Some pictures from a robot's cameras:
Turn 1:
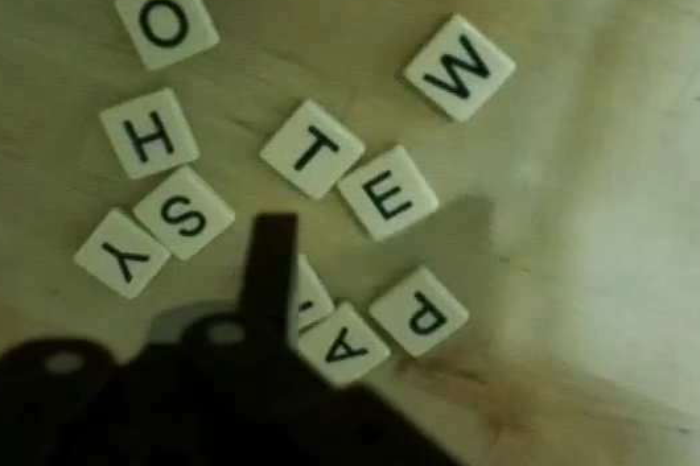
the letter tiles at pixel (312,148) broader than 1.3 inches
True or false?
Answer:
False
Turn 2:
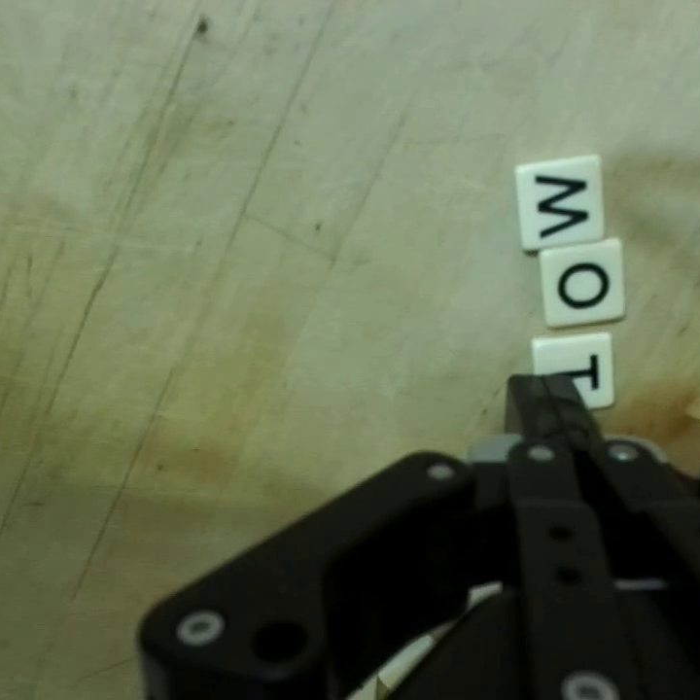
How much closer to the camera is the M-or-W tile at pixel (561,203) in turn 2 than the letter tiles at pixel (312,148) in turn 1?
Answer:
2.9 inches
